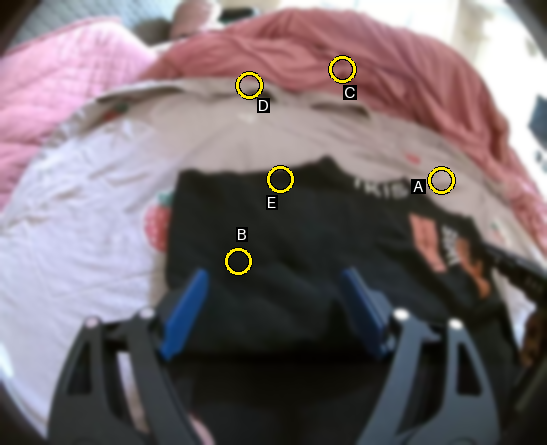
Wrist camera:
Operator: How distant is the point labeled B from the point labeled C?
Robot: 53.0 cm.
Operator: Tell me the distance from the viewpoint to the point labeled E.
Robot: 21.1 cm.
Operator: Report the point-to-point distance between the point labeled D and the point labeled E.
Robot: 28.9 cm.
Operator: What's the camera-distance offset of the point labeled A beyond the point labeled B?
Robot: 18.4 cm.
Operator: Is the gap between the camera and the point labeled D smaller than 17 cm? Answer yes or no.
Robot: No.
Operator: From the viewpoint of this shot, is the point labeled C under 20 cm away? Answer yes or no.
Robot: No.
